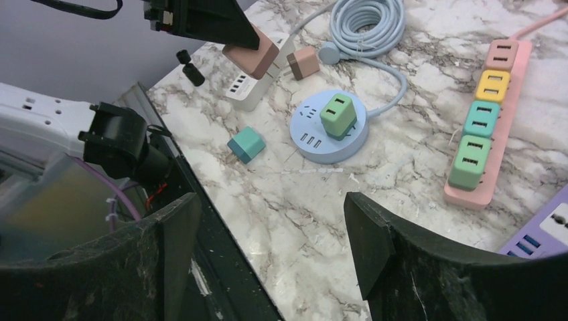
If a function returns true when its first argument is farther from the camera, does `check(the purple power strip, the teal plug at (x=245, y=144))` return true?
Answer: no
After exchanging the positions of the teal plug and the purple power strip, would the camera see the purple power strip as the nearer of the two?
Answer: no
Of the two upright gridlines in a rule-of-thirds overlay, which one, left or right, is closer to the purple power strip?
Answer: right
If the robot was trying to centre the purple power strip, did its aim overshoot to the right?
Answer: no
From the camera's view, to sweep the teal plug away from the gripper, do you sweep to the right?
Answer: no
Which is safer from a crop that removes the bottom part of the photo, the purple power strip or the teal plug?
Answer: the teal plug
